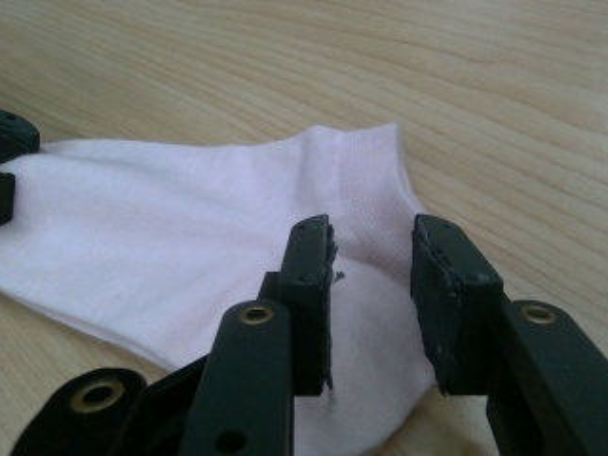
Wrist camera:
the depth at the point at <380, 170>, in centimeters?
~11.3 centimeters.
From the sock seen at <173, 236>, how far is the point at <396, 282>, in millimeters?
~67 millimeters.
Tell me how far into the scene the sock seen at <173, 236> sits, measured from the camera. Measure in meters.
~0.126 meters.
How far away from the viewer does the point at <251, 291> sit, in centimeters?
~10.3 centimeters.
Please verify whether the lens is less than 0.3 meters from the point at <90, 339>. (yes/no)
Yes.
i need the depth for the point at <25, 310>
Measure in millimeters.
~137 millimeters.
